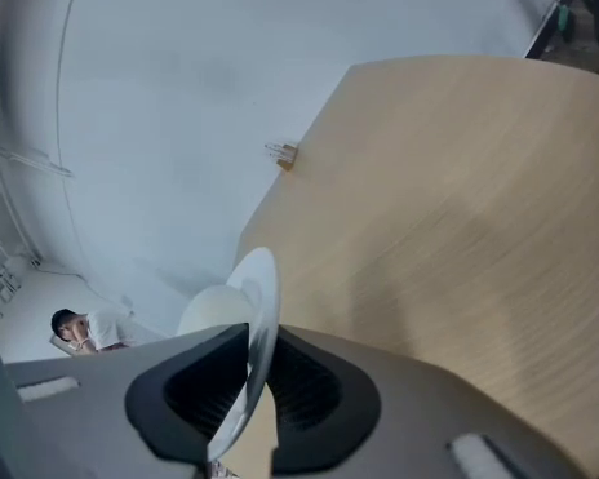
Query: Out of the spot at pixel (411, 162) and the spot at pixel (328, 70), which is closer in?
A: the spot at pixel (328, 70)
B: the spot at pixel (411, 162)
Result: B
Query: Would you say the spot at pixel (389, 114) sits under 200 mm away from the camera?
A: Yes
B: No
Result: B
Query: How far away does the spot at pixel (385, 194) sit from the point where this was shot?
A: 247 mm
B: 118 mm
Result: A
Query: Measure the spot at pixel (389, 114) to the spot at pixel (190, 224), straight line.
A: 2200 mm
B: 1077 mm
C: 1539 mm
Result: B
